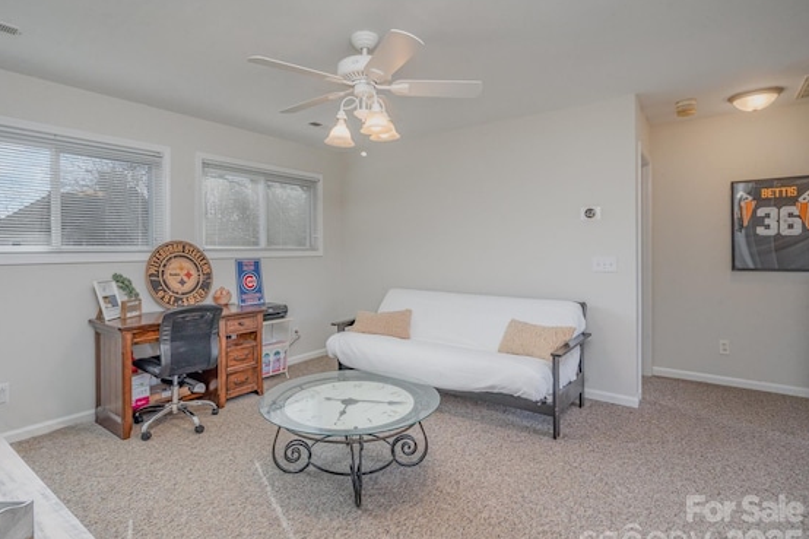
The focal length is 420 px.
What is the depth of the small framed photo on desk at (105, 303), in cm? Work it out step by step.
Edge pixels: (104, 280), (114, 319)
Real size ≈ 30.5 cm
Size in the image = sqrt((114 - 104)^2 + (319 - 280)^2) = 40 px
Distance = focal length * real size / size in the image = 420 * 30.5 / 40 = 320.2 cm
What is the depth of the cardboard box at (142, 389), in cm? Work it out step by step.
Edge pixels: (141, 372), (140, 409)
Real size ≈ 27.2 cm
Size in the image = sqrt((141 - 140)^2 + (409 - 372)^2) = 37 px
Distance = focal length * real size / size in the image = 420 * 27.2 / 37 = 308.8 cm
